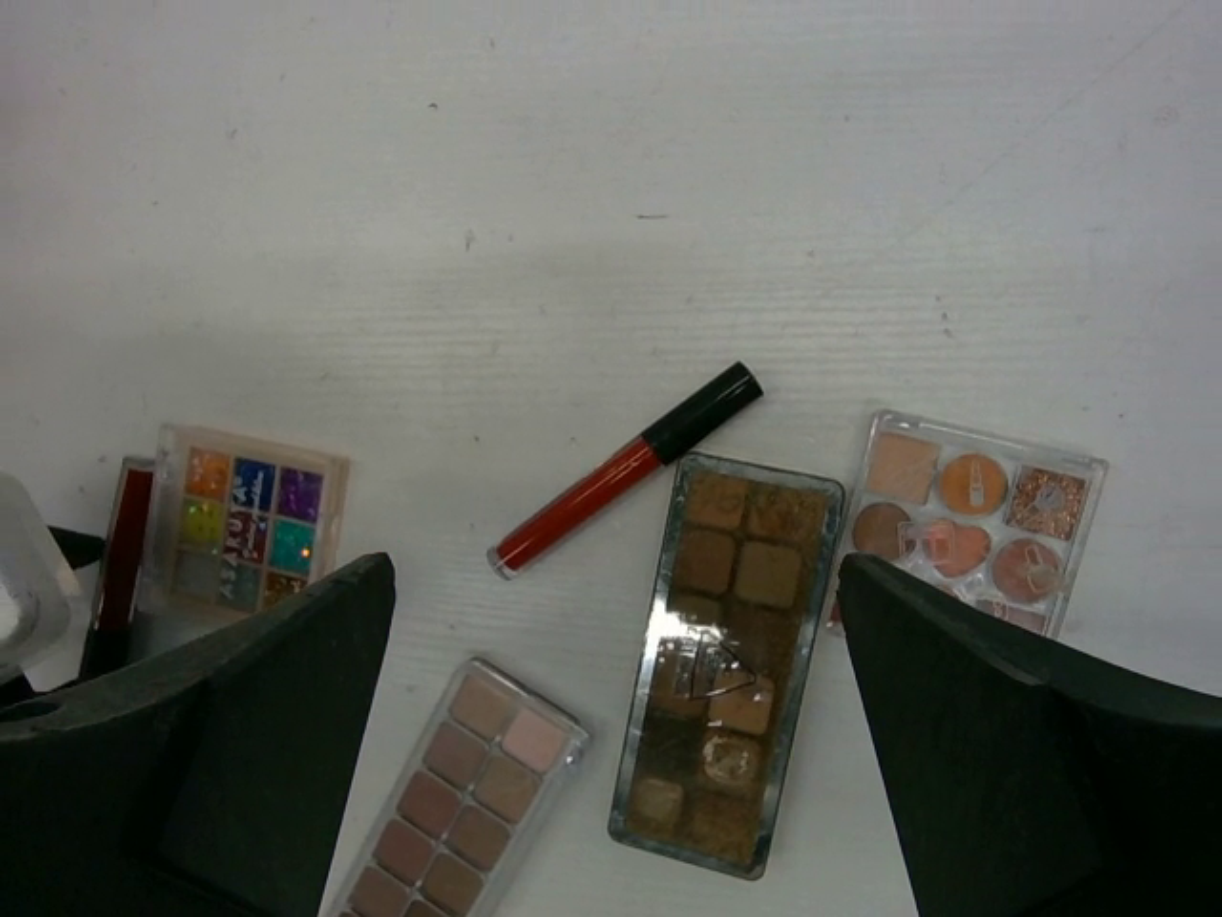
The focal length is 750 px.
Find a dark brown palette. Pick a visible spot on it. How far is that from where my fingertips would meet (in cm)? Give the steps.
Where the fingertips would meet: pixel (610, 582), depth: about 14.9 cm
Dark brown palette: pixel (728, 661), depth: about 23.8 cm
Forward = object depth - fingertip depth = 23.8 - 14.9 = 8.9 cm
Right of the fingertips: about 3.6 cm
Down from the fingertips: about 3.9 cm
Total distance = sqrt(forward^2 + right^2 + down^2) = sqrt(8.9^2 + 3.6^2 + 3.9^2) = 10.4 cm
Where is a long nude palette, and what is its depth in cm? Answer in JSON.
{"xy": [459, 793], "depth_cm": 25.9}
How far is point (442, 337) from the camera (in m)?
0.26
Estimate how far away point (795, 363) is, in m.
0.23
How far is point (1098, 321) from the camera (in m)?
0.22
